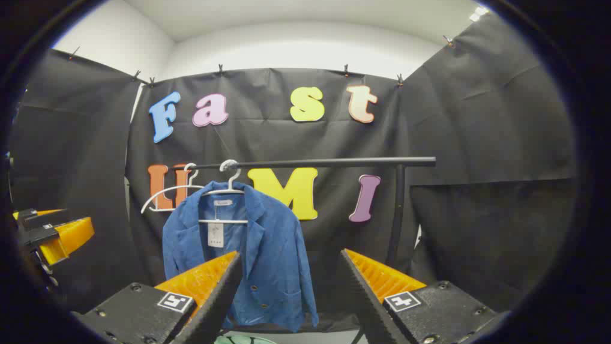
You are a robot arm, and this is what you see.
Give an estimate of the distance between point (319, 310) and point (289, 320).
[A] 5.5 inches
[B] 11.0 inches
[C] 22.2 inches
[C] 22.2 inches
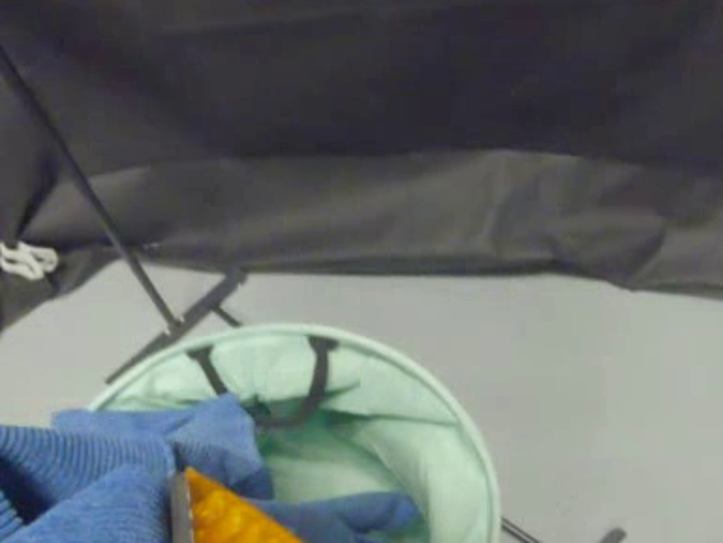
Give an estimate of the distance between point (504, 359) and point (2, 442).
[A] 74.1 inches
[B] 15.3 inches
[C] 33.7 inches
[C] 33.7 inches
